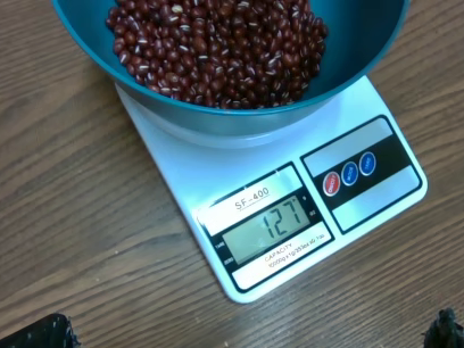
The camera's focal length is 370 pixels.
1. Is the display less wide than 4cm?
Yes
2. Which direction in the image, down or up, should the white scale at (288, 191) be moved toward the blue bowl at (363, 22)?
Up
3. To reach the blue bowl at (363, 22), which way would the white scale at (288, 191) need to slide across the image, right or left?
Right
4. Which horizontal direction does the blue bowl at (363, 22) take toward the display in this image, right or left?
Left
